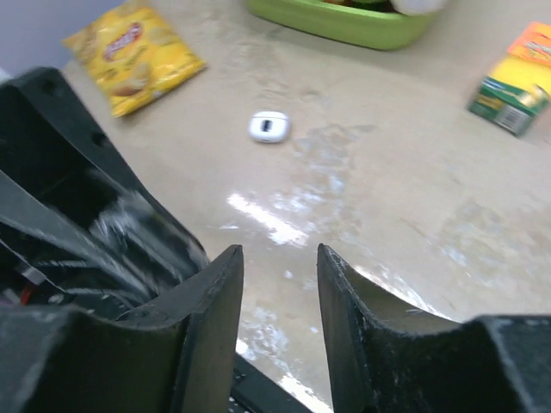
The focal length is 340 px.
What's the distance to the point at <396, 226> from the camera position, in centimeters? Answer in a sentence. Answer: The point at <396, 226> sits 40.5 cm from the camera.
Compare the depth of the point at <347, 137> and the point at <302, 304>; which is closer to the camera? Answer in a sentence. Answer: For the point at <347, 137> versus the point at <302, 304>, closer to the camera is the point at <302, 304>.
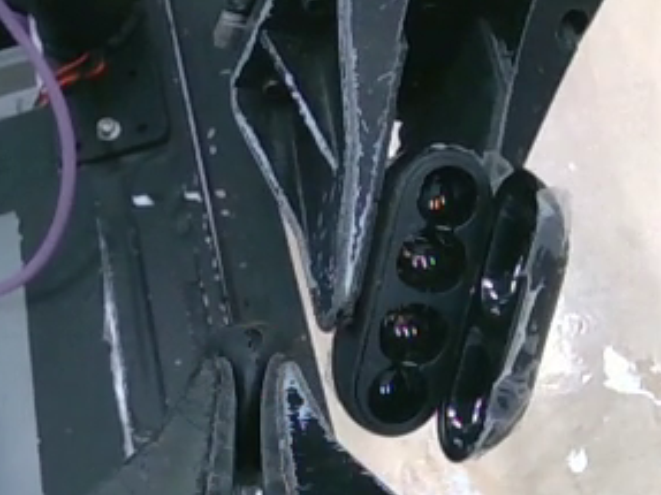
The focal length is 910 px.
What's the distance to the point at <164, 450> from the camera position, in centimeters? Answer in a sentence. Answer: The point at <164, 450> sits 9.9 cm from the camera.
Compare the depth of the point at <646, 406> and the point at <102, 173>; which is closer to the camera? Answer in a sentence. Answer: For the point at <646, 406> versus the point at <102, 173>, closer to the camera is the point at <646, 406>.
